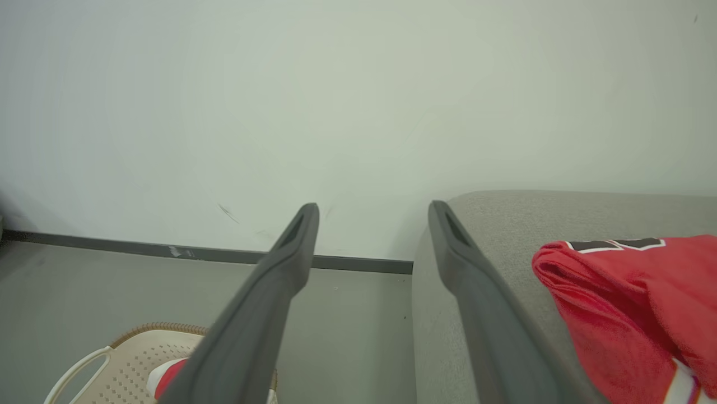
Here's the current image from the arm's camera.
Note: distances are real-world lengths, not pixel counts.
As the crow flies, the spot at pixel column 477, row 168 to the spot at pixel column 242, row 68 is 45.7 centimeters.
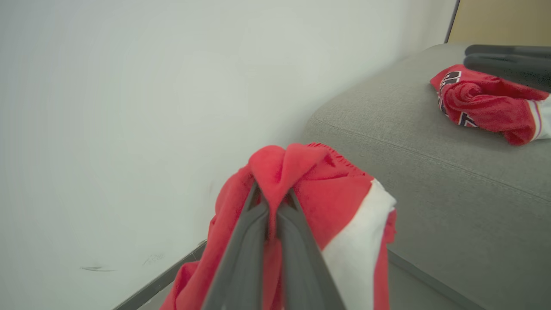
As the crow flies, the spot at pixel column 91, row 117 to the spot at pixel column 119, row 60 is 9.0 centimeters.
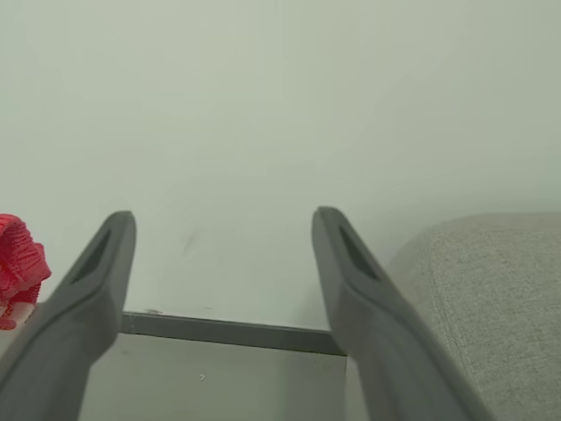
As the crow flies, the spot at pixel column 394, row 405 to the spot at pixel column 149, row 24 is 41.6 centimeters.
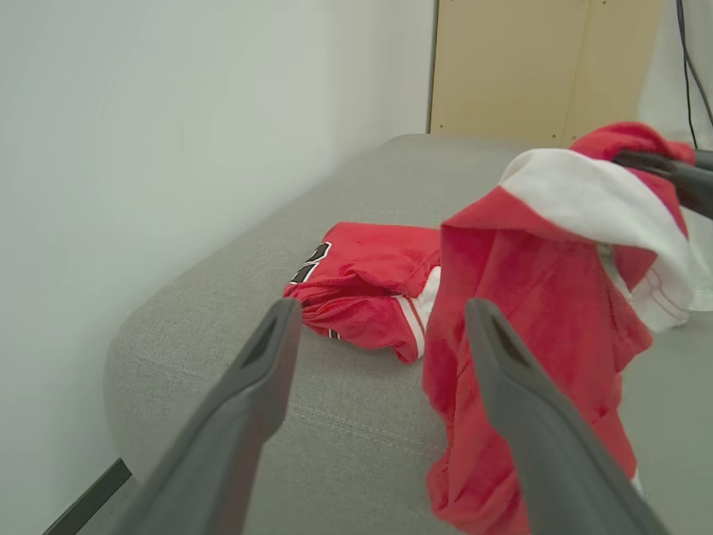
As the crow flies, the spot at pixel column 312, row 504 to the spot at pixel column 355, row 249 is 23.8 centimeters.
